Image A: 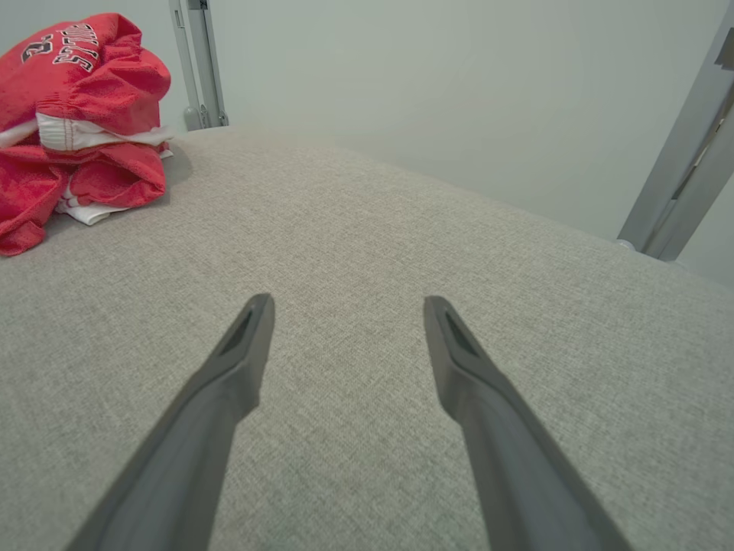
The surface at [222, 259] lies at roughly 23 cm from the camera.
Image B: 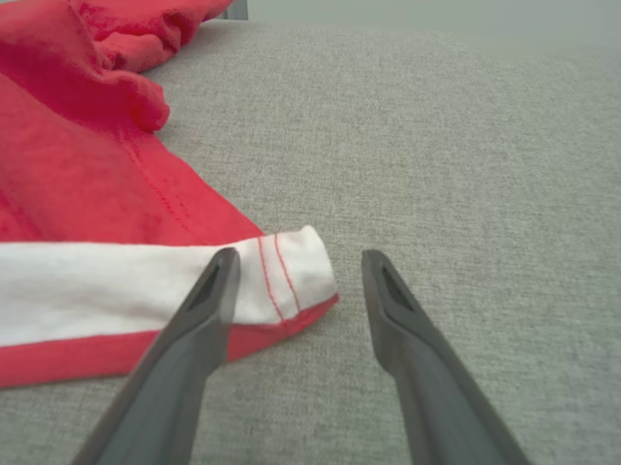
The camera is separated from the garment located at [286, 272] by 11 cm.
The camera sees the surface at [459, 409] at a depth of 6 cm.
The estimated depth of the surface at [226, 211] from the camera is 14 cm.
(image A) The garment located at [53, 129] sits 22 cm from the camera.
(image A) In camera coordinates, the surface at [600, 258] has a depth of 27 cm.
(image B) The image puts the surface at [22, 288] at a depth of 10 cm.
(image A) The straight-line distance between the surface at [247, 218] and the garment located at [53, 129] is 13 cm.
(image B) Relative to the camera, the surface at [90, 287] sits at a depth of 10 cm.
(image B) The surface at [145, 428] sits 6 cm from the camera.
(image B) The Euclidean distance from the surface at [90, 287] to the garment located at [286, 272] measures 5 cm.
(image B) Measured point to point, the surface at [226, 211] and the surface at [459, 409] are 10 cm apart.
